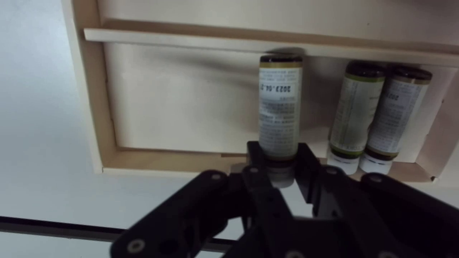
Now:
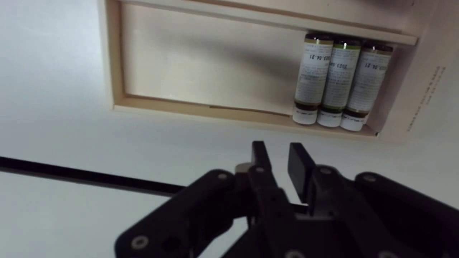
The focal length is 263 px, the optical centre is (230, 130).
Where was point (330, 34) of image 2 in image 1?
[375, 63]
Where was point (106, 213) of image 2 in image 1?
out of view
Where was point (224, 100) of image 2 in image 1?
[239, 146]
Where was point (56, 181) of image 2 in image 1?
[46, 245]
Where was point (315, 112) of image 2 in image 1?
[356, 161]
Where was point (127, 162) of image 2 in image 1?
[127, 221]
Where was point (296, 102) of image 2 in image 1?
[333, 149]
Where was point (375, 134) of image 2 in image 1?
[431, 178]
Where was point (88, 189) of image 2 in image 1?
[84, 252]
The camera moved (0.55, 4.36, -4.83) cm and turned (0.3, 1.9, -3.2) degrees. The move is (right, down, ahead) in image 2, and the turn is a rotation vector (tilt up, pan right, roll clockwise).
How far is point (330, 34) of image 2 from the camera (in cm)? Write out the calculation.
Same point in image 1: (375, 63)
Lens distortion: small
Corrected for the turn = (375, 63) rotated by (-0.3, -1.9, 3.2) degrees = (367, 73)
Parallax in y = 73 - 34 = 39 px
Pixels from centre = 73 - 130 = -57 px
Depth = (focal length * move down - pixels from centre * move ahead) / parallax = (263 * 4.36 - (-57) * (-4.83)) / 39 = (1146.68 - 275.31) / 39 = 871.37 / 39 = 22.3 cm
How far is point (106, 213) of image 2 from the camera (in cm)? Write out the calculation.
Same point in image 1: out of view, so can't triangulate
Depth by eye: about 31.2 cm
